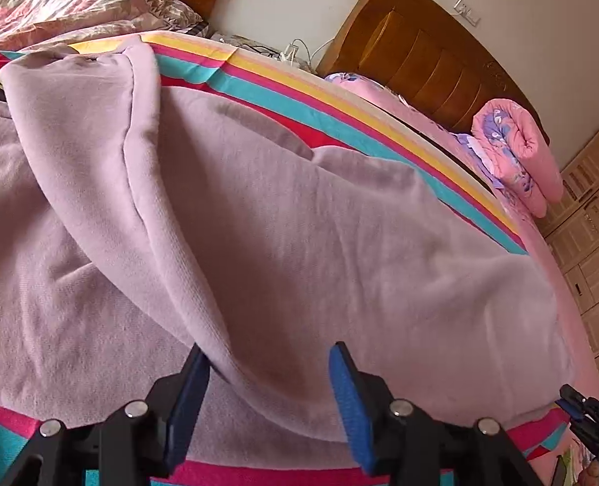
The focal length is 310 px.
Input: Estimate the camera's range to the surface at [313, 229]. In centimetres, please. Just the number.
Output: 18.4
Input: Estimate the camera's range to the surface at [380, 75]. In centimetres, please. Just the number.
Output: 132.5
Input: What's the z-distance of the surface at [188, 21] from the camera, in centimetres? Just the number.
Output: 97.5
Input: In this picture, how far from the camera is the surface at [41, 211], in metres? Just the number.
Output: 0.120
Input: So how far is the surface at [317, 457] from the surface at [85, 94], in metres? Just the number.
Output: 0.267
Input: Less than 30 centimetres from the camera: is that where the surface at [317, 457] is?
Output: yes
